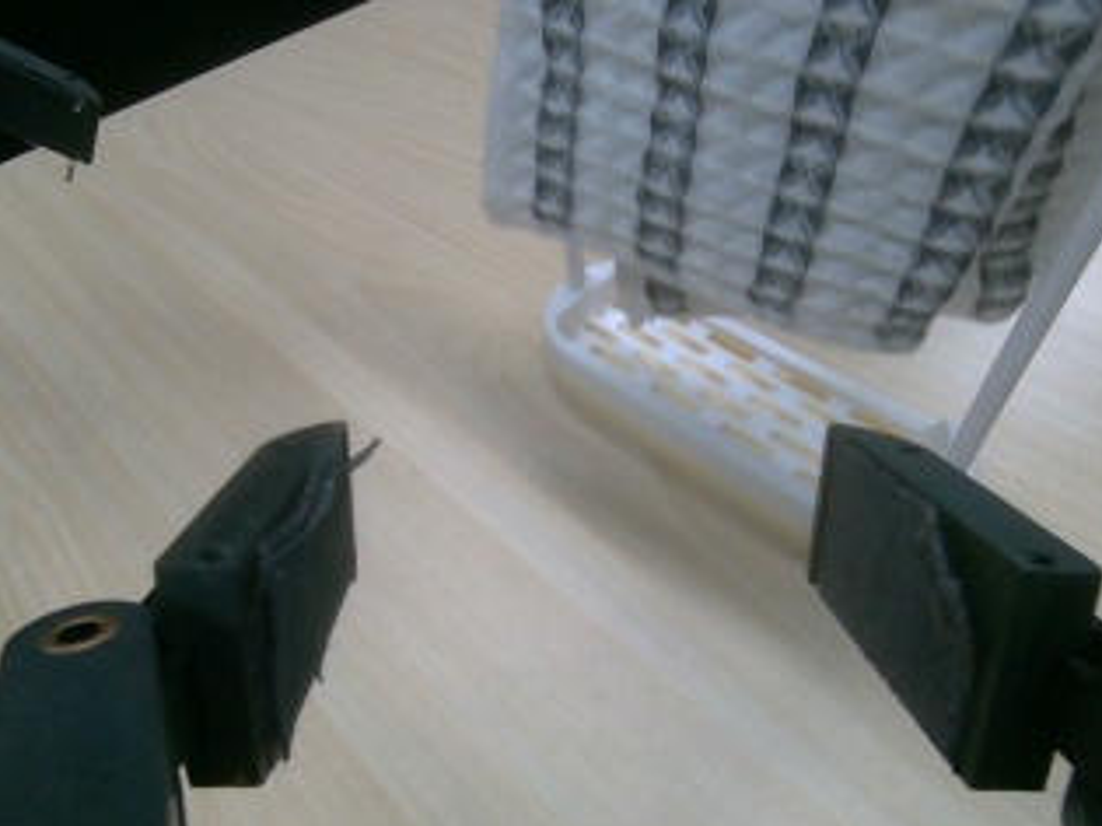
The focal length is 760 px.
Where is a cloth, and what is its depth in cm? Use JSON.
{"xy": [799, 148], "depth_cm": 17.9}
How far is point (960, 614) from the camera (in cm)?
7.2
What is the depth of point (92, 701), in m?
0.055
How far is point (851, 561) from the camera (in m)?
0.092
